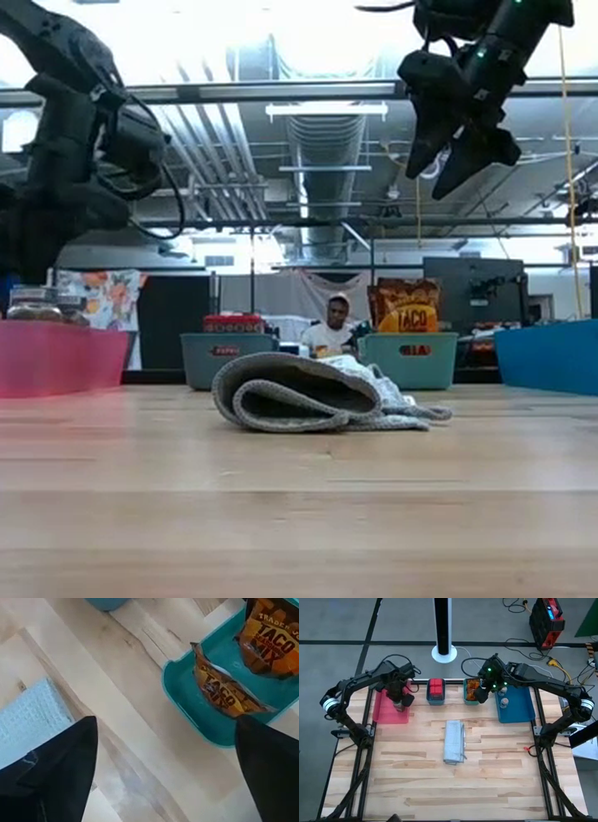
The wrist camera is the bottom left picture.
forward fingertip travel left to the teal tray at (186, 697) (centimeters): 20.2
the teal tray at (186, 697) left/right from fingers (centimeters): 3.6 to the right
